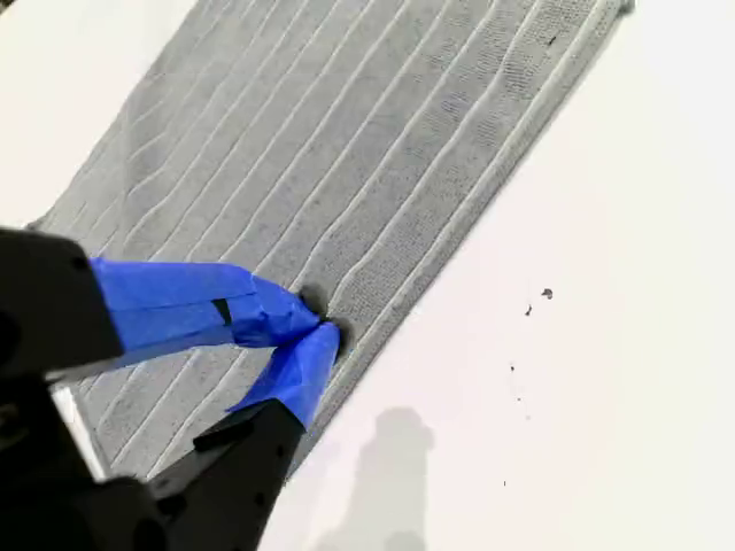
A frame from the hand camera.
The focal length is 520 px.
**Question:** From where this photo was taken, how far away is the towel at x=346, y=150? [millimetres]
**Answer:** 229

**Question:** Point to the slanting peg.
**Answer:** not in frame

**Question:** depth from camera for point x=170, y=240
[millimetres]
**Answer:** 268

